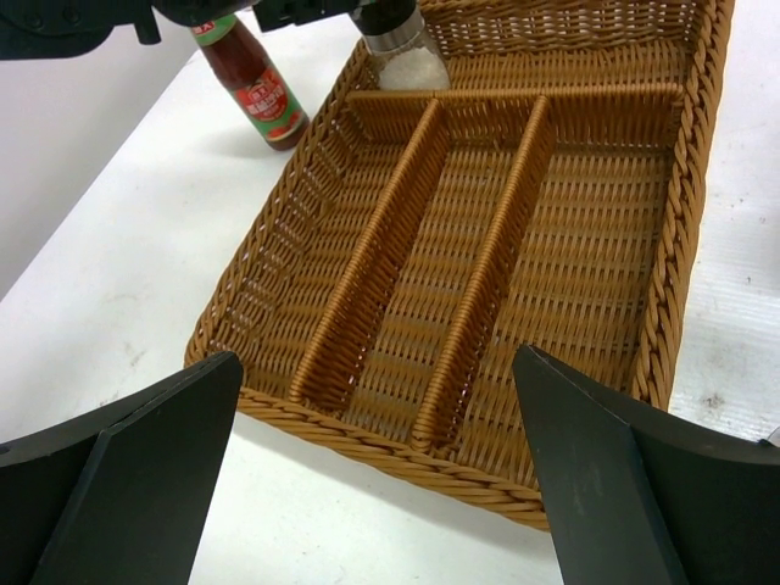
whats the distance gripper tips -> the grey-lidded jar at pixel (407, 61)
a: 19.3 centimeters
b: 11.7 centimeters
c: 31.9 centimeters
c

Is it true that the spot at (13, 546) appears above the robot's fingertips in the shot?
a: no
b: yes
a

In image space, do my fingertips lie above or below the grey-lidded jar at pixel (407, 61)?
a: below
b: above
a

